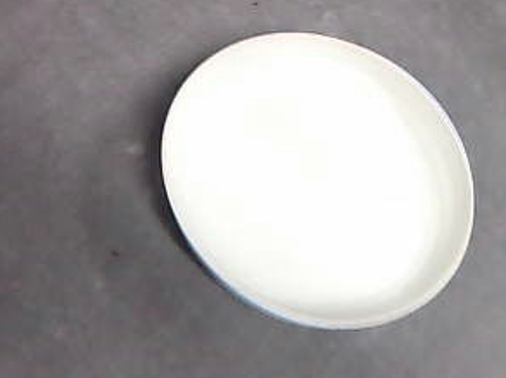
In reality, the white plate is 0.198 metres wide.
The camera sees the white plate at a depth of 0.511 metres.
